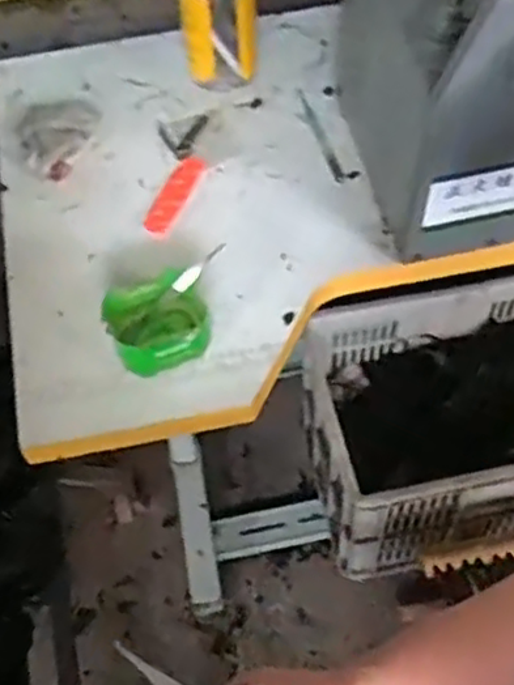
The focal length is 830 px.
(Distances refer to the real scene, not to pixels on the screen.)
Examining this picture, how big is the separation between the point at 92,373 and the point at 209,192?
0.252 m

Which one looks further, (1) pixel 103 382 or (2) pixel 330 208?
(2) pixel 330 208

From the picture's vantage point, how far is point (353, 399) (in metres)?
1.467

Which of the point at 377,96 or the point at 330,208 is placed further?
the point at 330,208

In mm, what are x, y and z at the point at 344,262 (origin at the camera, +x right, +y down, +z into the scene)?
(94, -86, 893)

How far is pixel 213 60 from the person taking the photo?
99.6cm

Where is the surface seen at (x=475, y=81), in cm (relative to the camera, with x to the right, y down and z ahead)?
(17.5, -20.9, 67.7)

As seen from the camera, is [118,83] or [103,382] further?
[118,83]

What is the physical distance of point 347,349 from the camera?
1.500 m

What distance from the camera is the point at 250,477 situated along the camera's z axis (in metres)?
1.643

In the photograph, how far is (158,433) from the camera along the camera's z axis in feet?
2.657

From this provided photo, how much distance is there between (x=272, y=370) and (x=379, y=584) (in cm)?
81.3

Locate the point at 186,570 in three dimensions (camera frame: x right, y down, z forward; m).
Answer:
(-0.128, 0.415, 1.481)

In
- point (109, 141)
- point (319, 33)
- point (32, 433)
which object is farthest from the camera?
point (319, 33)

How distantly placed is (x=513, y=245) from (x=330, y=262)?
0.669 ft

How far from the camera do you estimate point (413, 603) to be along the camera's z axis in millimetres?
1485

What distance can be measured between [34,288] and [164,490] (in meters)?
0.713

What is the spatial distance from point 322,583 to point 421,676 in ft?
3.674

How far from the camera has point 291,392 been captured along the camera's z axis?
165.3 centimetres

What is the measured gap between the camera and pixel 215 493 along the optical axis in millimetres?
1633

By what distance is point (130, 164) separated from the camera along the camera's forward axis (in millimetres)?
970

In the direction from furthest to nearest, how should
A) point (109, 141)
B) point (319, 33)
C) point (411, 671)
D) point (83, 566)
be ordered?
point (83, 566), point (319, 33), point (109, 141), point (411, 671)

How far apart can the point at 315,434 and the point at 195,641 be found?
438mm
